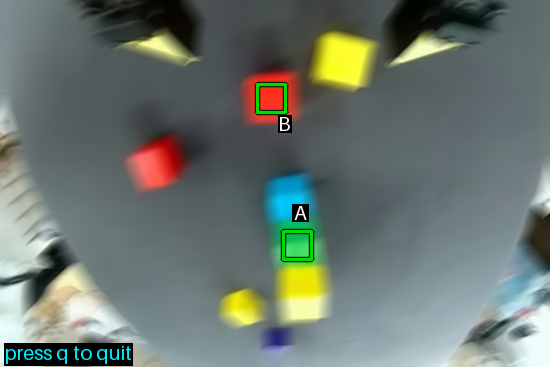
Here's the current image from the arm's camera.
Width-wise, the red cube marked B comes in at 1.2 in.
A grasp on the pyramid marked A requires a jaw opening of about 1.2 in.
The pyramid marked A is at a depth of 7.0 in.
